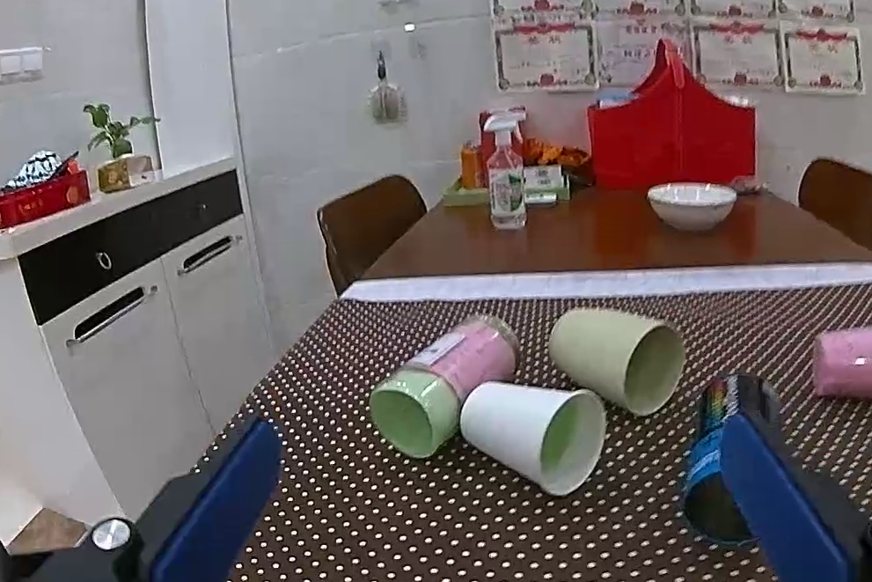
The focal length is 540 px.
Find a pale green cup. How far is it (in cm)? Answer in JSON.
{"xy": [632, 342], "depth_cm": 40.4}
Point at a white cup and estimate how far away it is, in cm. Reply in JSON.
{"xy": [568, 441], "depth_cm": 37.9}
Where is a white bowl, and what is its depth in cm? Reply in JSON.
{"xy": [691, 207], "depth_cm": 89.2}
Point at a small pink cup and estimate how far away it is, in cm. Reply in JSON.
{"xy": [852, 362], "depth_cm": 37.8}
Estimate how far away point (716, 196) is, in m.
0.975
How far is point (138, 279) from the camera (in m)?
1.117
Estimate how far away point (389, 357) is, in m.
0.563
